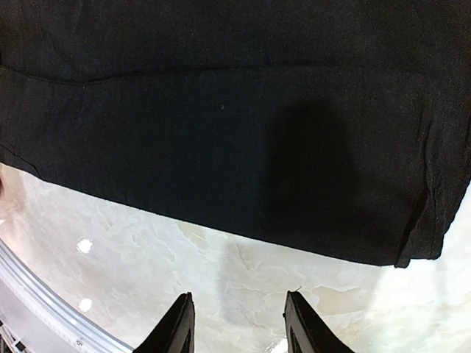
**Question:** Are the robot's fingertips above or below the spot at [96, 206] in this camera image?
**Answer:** Below

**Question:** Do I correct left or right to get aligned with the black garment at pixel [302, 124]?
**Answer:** Right

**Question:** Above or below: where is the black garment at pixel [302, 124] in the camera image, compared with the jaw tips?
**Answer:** Above

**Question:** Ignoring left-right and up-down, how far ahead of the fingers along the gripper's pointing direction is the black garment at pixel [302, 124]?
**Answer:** 5.4 cm

